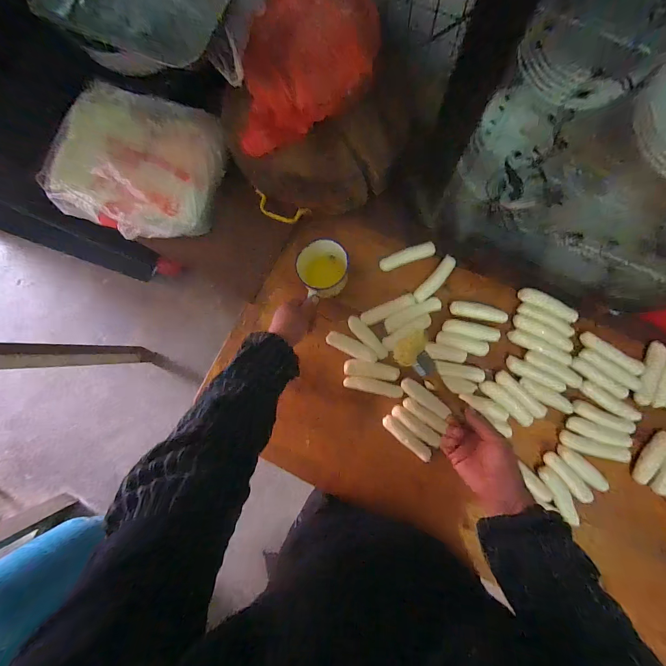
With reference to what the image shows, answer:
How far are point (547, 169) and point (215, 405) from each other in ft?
1.974

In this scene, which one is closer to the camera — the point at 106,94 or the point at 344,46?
the point at 344,46

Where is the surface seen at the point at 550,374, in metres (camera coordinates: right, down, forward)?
(0.411, 0.078, 0.591)

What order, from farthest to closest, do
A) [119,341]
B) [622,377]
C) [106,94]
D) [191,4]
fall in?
1. [119,341]
2. [106,94]
3. [622,377]
4. [191,4]

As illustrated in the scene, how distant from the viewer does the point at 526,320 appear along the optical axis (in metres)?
0.600

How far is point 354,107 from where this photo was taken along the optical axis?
1.813 ft

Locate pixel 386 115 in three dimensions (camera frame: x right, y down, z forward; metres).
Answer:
(0.096, -0.391, 0.560)

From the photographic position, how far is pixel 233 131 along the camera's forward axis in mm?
617

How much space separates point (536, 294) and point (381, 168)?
1.260 ft

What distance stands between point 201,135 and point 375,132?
1.118 feet

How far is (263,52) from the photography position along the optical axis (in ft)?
1.712

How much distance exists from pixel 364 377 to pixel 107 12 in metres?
0.789

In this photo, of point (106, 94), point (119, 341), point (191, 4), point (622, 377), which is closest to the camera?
point (191, 4)

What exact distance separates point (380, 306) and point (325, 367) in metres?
0.167

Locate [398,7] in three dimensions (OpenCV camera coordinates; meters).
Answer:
(0.111, -0.551, 0.530)

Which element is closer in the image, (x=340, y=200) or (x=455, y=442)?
(x=455, y=442)

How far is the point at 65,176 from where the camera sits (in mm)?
628

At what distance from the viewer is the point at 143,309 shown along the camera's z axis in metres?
1.556

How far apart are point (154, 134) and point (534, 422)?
36.29 inches

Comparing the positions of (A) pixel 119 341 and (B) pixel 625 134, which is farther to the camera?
(A) pixel 119 341

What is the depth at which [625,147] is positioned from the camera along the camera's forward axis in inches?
17.01

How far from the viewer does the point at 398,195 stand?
0.614m

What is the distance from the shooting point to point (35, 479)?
146.8 cm
